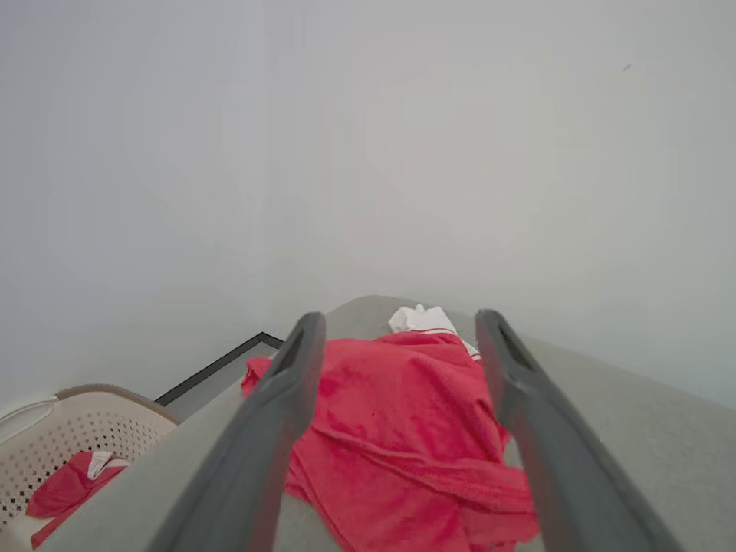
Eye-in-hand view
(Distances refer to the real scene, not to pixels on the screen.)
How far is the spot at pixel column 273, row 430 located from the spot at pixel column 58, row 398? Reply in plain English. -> approx 625 millimeters
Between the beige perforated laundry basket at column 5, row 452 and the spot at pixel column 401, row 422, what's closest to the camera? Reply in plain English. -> Closer: the spot at pixel column 401, row 422
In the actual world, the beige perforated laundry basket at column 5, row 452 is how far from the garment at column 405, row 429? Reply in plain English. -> About 564 millimeters.
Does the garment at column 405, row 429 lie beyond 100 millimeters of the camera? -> yep
